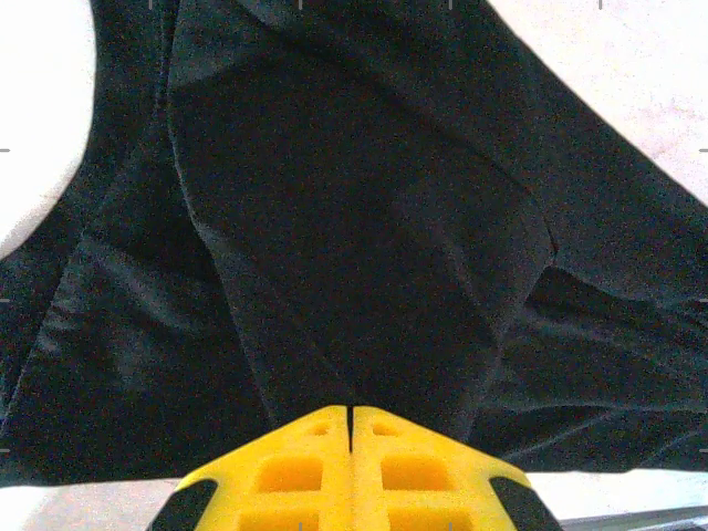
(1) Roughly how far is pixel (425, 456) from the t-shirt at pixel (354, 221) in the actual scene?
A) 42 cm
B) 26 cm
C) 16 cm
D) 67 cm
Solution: C
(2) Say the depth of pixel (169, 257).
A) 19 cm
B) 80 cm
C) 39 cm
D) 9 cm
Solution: A
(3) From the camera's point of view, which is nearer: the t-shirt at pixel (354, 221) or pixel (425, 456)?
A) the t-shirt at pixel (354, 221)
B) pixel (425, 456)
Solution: B
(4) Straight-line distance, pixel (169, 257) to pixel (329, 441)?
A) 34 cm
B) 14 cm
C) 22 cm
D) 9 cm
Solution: B
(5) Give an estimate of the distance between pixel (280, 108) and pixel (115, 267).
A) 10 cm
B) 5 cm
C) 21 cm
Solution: A
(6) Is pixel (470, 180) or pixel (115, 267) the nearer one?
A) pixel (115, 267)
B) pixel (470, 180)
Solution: A
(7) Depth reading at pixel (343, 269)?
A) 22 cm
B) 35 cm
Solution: A
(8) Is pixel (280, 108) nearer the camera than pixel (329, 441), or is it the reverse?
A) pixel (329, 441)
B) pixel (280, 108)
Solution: A
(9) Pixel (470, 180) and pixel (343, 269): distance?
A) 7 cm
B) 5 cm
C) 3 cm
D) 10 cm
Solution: D
